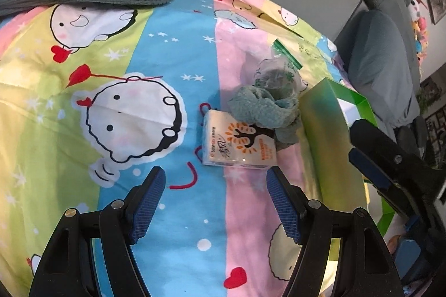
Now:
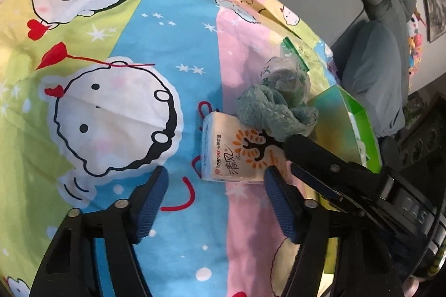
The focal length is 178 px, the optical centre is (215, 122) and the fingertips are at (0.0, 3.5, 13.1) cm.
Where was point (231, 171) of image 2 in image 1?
[224, 155]
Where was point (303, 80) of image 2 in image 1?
[291, 77]
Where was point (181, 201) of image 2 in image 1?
[185, 181]
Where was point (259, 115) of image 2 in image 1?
[248, 111]
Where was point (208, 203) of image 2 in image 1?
[208, 184]
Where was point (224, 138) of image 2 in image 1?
[218, 129]
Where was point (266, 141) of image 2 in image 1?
[255, 131]
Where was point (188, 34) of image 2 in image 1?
[189, 48]
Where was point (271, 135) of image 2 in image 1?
[261, 126]
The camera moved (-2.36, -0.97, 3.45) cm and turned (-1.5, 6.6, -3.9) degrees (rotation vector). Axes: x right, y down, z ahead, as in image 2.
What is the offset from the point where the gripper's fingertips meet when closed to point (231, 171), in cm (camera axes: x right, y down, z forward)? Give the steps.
Same point in image 1: (224, 155)
Lens distortion: small
Without the rotation = (224, 155) rotated by (1.5, -6.6, 3.9) degrees = (201, 150)
Disparity in x = 201 - 231 = -30 px
Pixels from centre = 201 - 215 = -14 px
Depth = (focal length * move right - pixels from centre * move ahead) / disparity = (178 * (-2.36) - (-14) * 3.45) / (-30) = (-420.08 - (-48.3)) / (-30) = -371.78 / (-30) = 12.4 cm
Right of the camera = (x - centre x) * depth / focal length = (231 - 215) * 12.4 / 178 = 1.1 cm
Down from the camera = (y - centre y) * depth / focal length = (171 - 122) * 12.4 / 178 = 3.4 cm
Offset = (right, down, depth) - fingertips = (1.1, 3.4, 12.4) - (0.0, 3.5, 13.1) = (1.1, -0.1, -0.7) cm
Would the fingertips close on that exact spot? yes
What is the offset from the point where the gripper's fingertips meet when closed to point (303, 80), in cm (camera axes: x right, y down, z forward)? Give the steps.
Same point in image 1: (291, 77)
Lens distortion: significant, but it mostly cancels in the depth
Without the rotation = (291, 77) rotated by (1.5, -6.6, 3.9) degrees = (271, 78)
Disparity in x = 271 - 303 = -32 px
Pixels from centre = 271 - 215 = 56 px
Depth = (focal length * move right - pixels from centre * move ahead) / disparity = (178 * (-2.36) - 56 * 3.45) / (-32) = (-420.08 - 193.2) / (-32) = -613.28 / (-32) = 19.2 cm
Right of the camera: about 10.6 cm
Down from the camera: about -5.1 cm
Offset = (right, down, depth) - fingertips = (10.6, -5.1, 19.2) - (0.0, 3.5, 13.1) = (10.6, -8.6, 6.1) cm
Would the fingertips close on that exact spot? no
